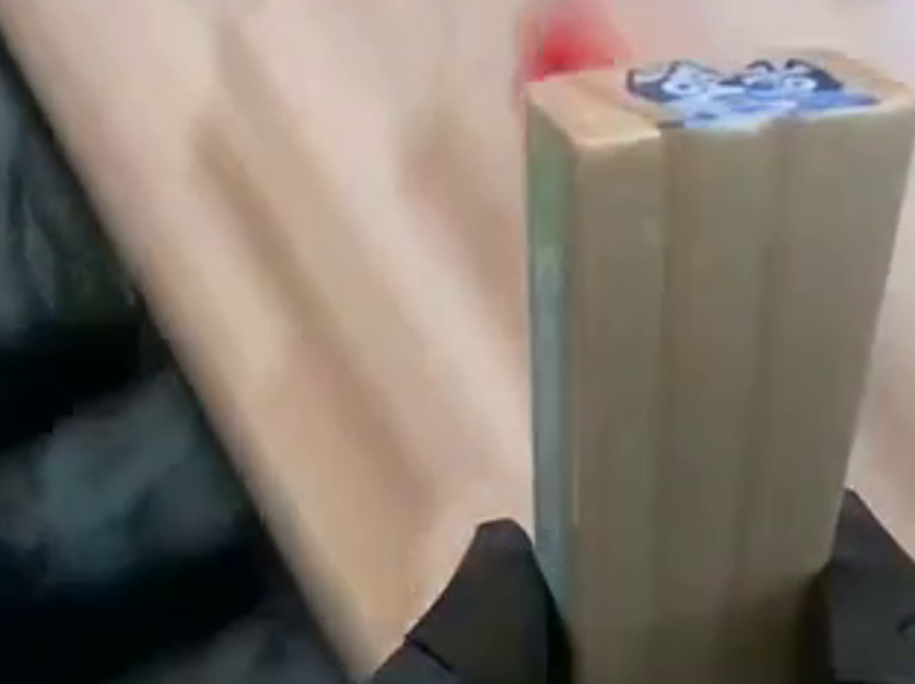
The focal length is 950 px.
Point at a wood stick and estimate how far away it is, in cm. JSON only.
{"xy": [717, 176], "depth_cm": 6.4}
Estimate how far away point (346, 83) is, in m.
0.403
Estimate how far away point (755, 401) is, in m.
0.074
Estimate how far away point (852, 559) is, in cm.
8.6
